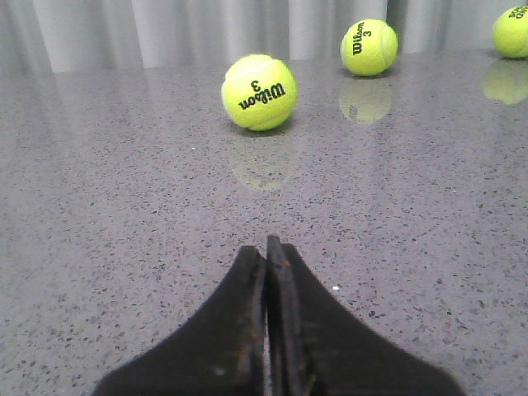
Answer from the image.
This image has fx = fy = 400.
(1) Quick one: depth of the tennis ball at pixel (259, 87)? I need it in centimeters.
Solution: ~34.2 centimeters
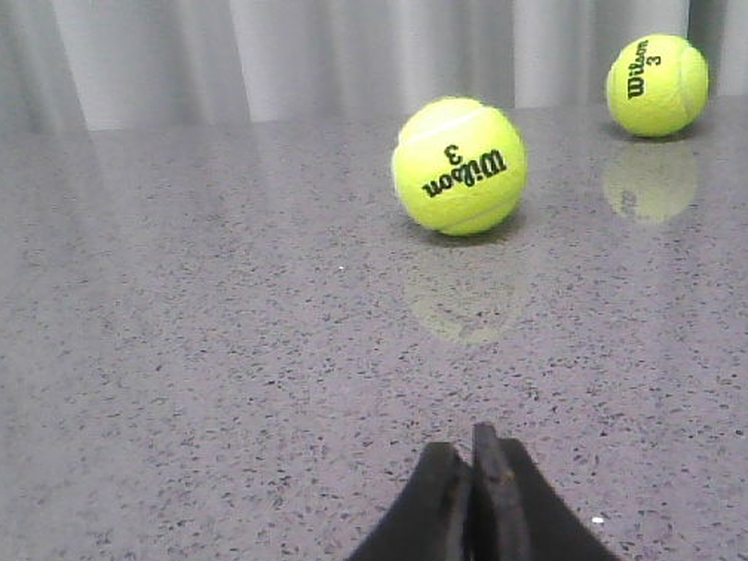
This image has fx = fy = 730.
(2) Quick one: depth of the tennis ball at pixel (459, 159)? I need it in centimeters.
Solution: ~34.2 centimeters
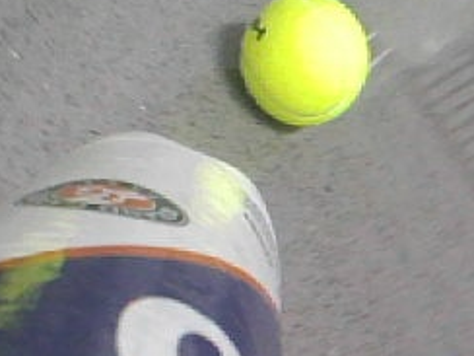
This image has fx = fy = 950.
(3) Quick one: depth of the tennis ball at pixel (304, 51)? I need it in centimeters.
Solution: ~46.3 centimeters
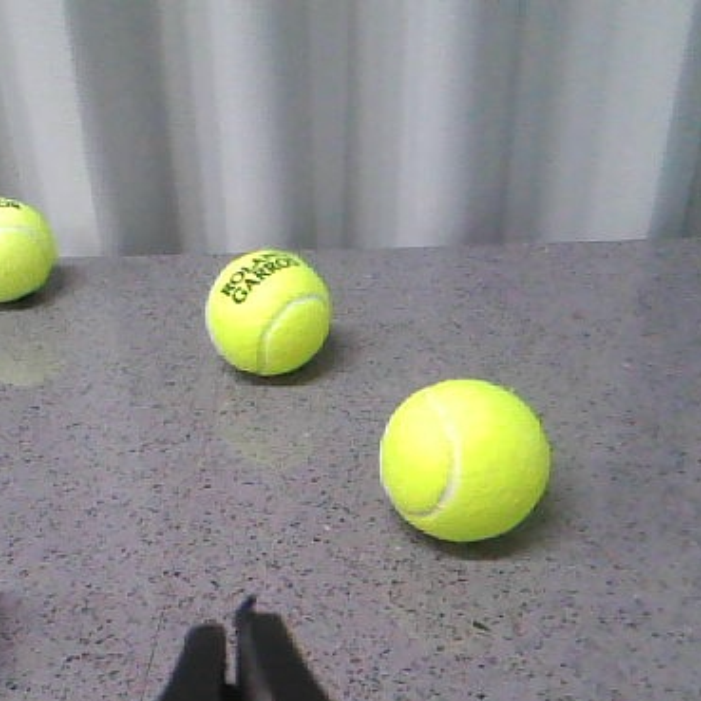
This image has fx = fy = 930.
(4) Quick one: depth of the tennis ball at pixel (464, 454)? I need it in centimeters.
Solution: ~35.8 centimeters
